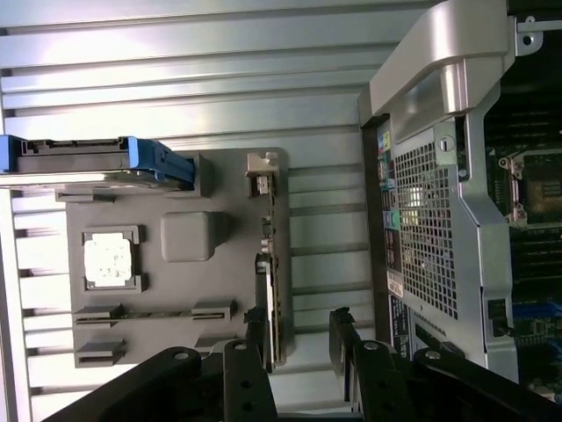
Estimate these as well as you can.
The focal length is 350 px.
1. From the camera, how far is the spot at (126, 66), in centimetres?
34.2cm
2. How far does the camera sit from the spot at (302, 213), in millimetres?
347mm
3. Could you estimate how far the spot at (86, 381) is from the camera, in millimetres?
348mm
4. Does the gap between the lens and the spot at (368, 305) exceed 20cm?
yes
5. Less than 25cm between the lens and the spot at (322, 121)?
no
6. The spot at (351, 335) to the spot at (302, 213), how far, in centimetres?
22.8cm
